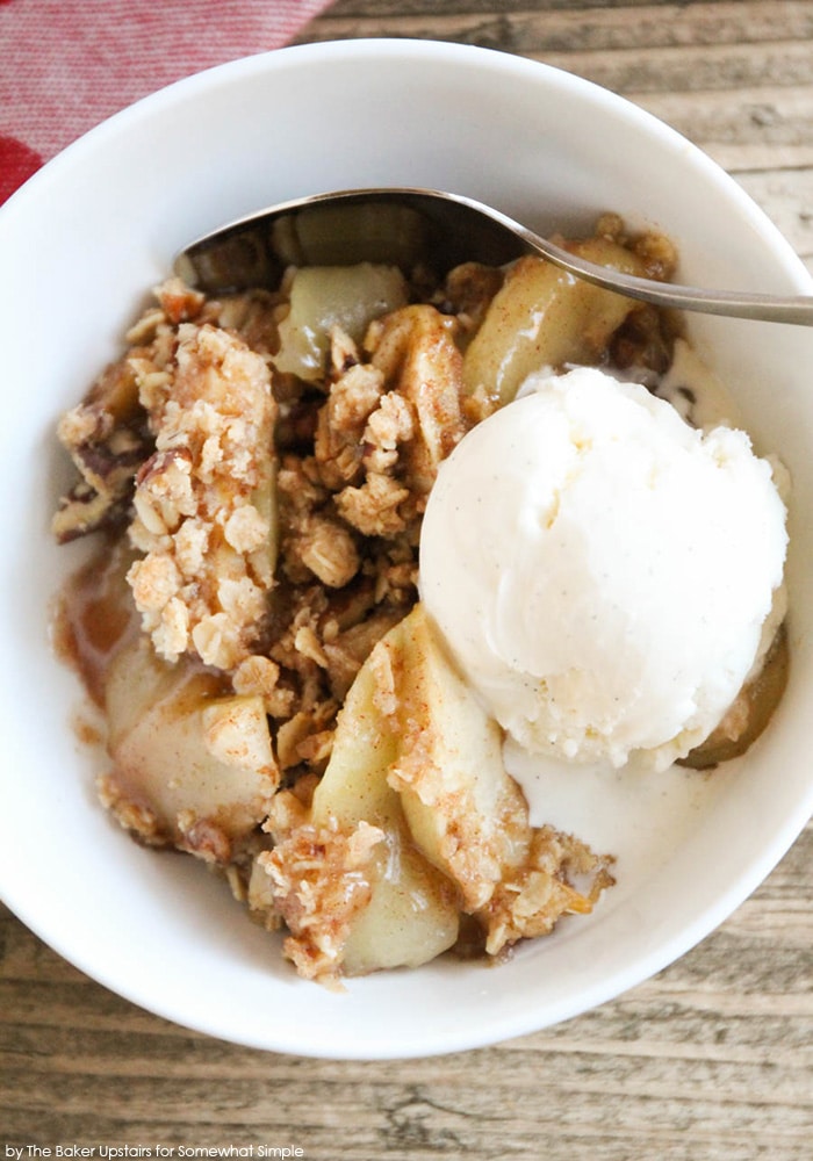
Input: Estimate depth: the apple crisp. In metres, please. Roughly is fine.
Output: 0.26 meters.
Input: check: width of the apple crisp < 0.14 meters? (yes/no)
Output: Yes.
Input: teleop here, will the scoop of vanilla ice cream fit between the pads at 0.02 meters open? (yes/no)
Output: No.
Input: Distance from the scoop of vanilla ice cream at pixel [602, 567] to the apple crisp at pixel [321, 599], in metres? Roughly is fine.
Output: 0.05 meters.
